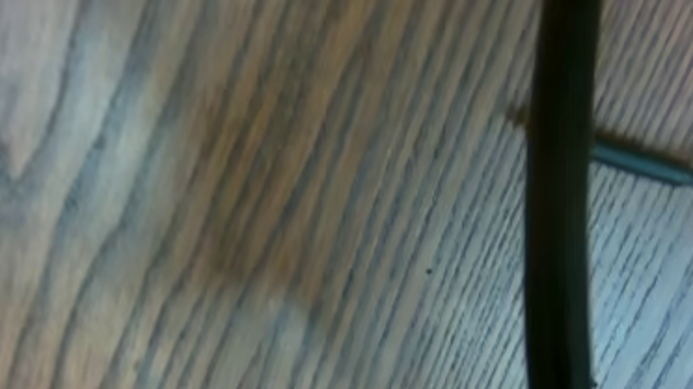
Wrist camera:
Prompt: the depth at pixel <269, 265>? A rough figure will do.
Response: 14 cm

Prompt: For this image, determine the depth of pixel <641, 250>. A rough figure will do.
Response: 15 cm

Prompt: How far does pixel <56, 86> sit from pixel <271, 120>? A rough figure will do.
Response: 5 cm

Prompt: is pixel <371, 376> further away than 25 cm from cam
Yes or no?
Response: no

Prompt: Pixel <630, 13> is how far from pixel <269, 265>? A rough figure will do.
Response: 10 cm

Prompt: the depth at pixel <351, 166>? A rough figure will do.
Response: 14 cm

